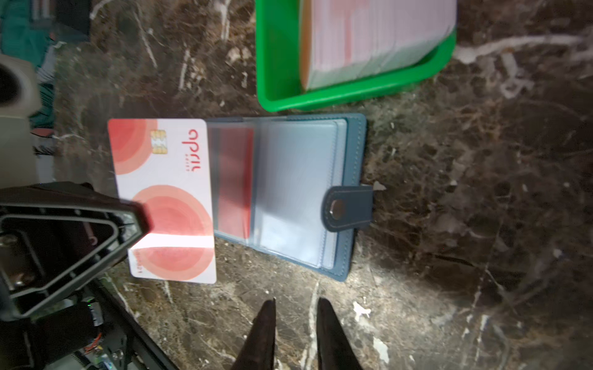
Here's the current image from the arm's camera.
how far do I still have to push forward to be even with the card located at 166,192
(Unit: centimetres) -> 2.8 cm.
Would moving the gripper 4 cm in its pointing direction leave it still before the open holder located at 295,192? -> Yes.
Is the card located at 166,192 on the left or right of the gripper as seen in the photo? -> Left.
